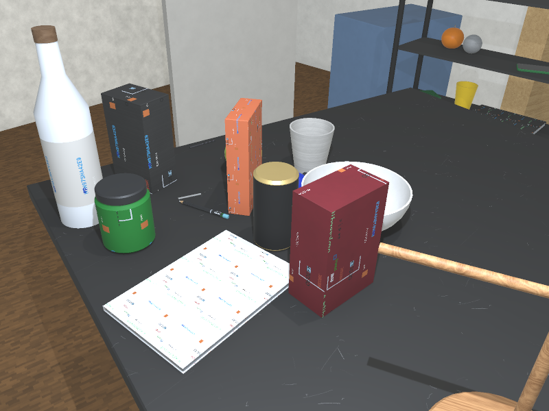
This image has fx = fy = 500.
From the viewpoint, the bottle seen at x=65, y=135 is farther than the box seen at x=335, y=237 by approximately 13 centimeters.
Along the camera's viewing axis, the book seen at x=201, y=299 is 65 centimeters out.
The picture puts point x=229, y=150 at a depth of 77 centimeters.
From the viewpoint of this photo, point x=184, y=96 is 223 centimeters away.
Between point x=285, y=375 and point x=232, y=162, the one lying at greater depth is point x=232, y=162.
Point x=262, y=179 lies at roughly 69 centimeters from the camera.
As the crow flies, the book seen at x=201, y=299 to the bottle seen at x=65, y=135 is 31 centimeters.
